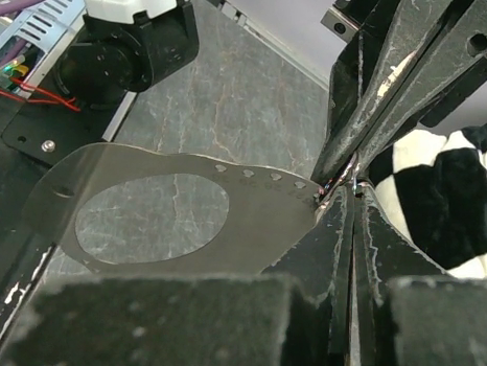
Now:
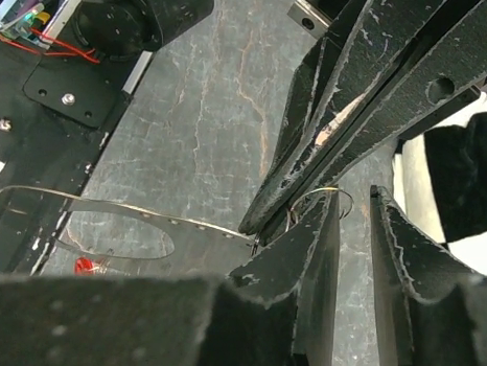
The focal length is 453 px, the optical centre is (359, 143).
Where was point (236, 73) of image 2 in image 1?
[212, 124]
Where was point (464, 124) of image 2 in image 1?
[431, 163]
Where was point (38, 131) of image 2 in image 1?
[15, 178]
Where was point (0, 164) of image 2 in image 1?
out of view
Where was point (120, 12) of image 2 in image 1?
[113, 52]
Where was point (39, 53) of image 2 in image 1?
[21, 100]
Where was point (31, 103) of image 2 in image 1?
[10, 150]
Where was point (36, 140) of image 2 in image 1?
[13, 188]
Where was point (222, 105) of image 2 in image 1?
[199, 154]
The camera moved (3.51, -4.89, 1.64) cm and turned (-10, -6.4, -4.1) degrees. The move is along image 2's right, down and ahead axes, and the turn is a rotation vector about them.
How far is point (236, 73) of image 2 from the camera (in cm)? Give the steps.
Same point in image 1: (212, 124)
Lens distortion: small
Without the rotation = (212, 124) rotated by (10, 6.4, 4.1) degrees = (268, 36)
Shift in y = 36 - 73 = -37 px
Pixels from centre = 36 - 143 = -107 px
Depth = (focal length × move down - pixels from centre × move ahead) / shift = (453 × (-4.89) - (-107) × 1.64) / (-37) = (-2215.17 - (-175.48)) / (-37) = -2039.69 / (-37) = 55.1 cm
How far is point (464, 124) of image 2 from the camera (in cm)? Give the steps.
Same point in image 1: (431, 163)
Lens distortion: small
Without the rotation = (431, 163) rotated by (10, 6.4, 4.1) degrees = (486, 90)
Shift in y = 90 - 124 = -34 px
Pixels from centre = 90 - 143 = -53 px
Depth = (focal length × move down - pixels from centre × move ahead) / shift = (453 × (-4.89) - (-53) × 1.64) / (-34) = (-2215.17 - (-86.92)) / (-34) = -2128.25 / (-34) = 62.6 cm
